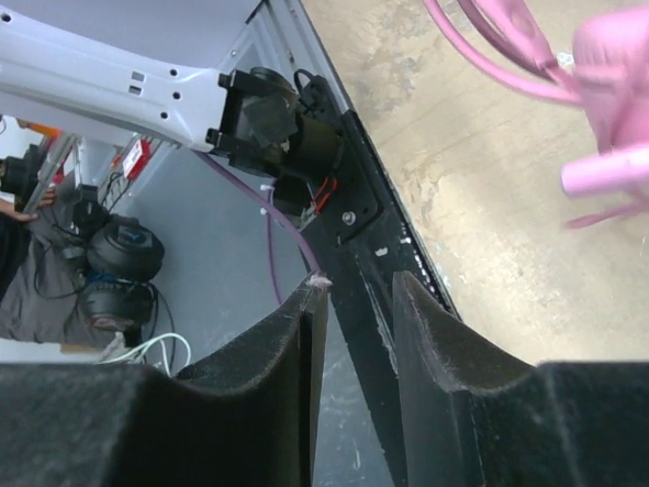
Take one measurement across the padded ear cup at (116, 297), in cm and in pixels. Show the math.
Real size ~ 6.9 cm
Edge pixels: (112, 329), (119, 281)
Apparent size = sqrt((119 - 112)**2 + (329 - 281)**2) = 49 px
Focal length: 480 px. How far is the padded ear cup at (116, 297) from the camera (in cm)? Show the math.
Distance from the camera = focal length * real size / apparent size = 480 * 6.9 / 49 = 67.6 cm
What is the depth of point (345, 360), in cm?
46.4
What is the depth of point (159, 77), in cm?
36.5
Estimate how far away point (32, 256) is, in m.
1.474
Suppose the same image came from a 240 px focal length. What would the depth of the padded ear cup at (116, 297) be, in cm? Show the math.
Distance from the camera = focal length * real size / apparent size = 240 * 6.9 / 49 = 33.8 cm
